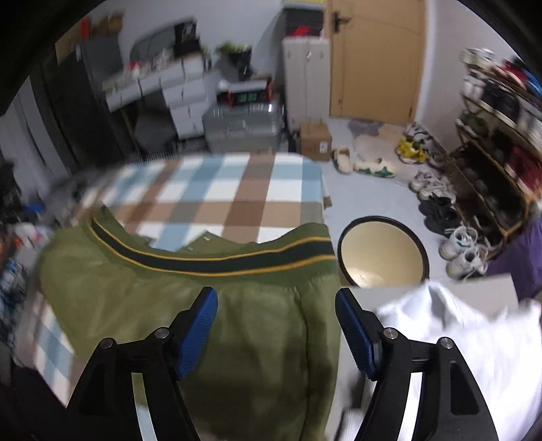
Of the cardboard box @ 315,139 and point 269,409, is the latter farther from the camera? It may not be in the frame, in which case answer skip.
No.
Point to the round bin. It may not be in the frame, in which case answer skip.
383,251
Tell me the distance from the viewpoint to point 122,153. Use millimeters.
1375 mm.
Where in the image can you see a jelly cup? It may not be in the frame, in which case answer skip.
skip
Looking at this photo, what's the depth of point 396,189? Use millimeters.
969 mm.
